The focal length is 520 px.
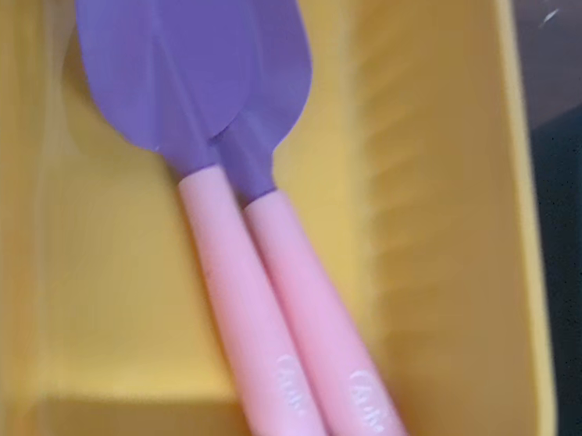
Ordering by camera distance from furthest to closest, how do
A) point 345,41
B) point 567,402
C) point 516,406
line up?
point 345,41
point 567,402
point 516,406

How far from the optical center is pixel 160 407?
187mm

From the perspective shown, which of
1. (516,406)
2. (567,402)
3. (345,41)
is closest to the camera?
(516,406)

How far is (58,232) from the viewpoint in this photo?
17.9cm

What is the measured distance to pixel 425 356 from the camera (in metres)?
0.206

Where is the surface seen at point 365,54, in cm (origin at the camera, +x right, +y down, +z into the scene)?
(2.7, -6.3, 24.0)

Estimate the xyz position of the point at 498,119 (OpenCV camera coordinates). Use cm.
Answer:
(6.0, -2.8, 19.0)

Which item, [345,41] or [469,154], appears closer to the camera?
[469,154]

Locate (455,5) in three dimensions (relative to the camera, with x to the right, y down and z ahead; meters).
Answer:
(0.051, -0.067, 0.205)

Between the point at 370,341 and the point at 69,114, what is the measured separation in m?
0.145

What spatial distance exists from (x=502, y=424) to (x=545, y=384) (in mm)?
16

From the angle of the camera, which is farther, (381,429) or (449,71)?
(449,71)

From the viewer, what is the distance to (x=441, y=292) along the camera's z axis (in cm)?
20.2

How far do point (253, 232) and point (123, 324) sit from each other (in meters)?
0.057

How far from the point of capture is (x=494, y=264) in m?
0.188

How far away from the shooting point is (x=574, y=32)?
1.120 ft

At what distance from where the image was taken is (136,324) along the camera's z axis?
0.188m

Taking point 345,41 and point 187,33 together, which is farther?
point 345,41

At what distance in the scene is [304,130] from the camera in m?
0.236

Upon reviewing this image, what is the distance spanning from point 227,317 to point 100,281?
4.8 centimetres

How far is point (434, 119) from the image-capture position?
0.210 metres

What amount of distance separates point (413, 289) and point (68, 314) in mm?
127

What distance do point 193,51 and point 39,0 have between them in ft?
0.211
